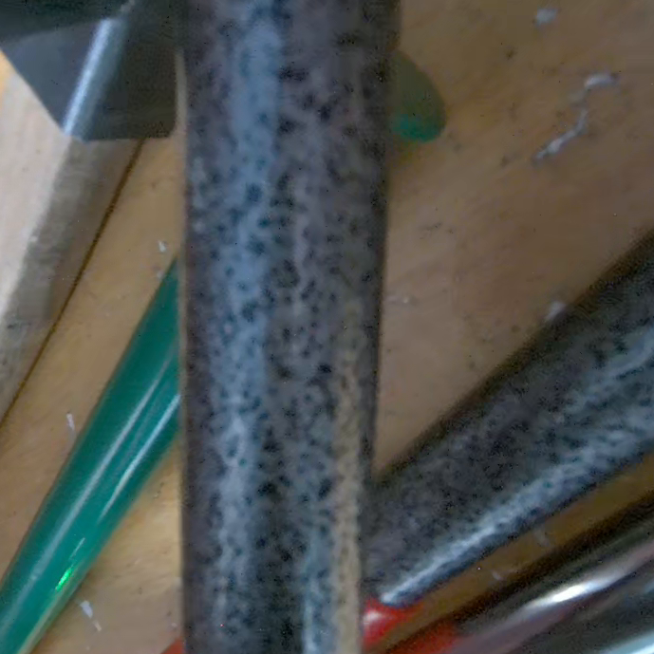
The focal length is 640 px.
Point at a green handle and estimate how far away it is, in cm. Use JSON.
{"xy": [129, 432], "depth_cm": 15.4}
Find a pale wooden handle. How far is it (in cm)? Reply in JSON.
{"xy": [46, 182], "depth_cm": 13.8}
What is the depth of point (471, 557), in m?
0.107
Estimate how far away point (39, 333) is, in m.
0.179
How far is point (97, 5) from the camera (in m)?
0.103
